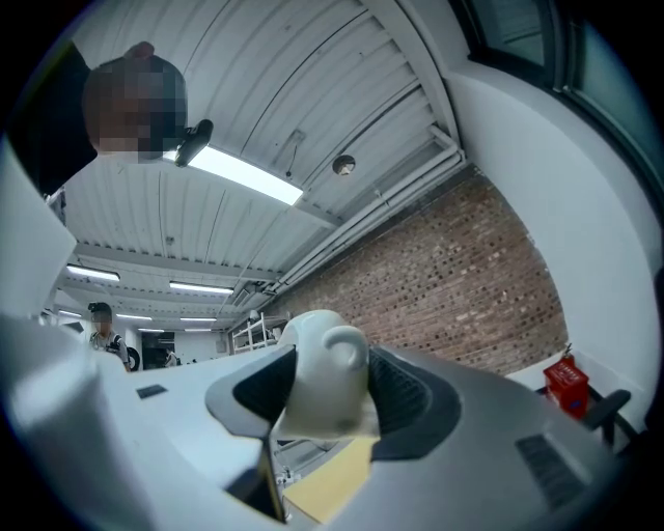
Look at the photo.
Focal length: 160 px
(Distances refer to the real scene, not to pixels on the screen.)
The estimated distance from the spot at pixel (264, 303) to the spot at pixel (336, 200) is 11.0 ft.
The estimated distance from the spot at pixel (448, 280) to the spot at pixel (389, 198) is 3.5 ft.
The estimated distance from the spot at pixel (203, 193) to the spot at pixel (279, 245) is 4.5 ft.
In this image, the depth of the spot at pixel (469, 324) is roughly 3.8 ft.
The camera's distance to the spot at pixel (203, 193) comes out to 4.2 ft.
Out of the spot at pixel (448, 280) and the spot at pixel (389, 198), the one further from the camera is the spot at pixel (389, 198).
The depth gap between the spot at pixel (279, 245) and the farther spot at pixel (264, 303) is 5.0 ft.
